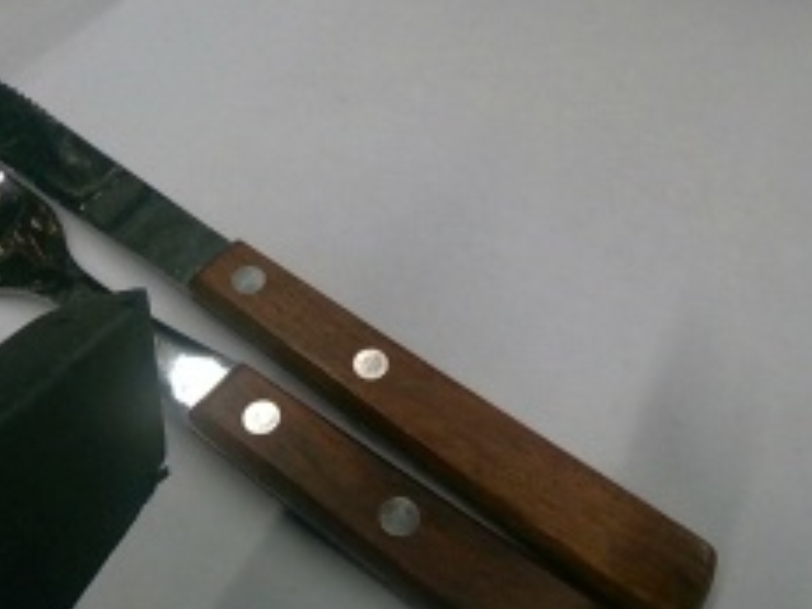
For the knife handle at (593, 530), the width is fourteen millimetres.
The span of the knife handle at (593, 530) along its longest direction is ninety-seven millimetres.
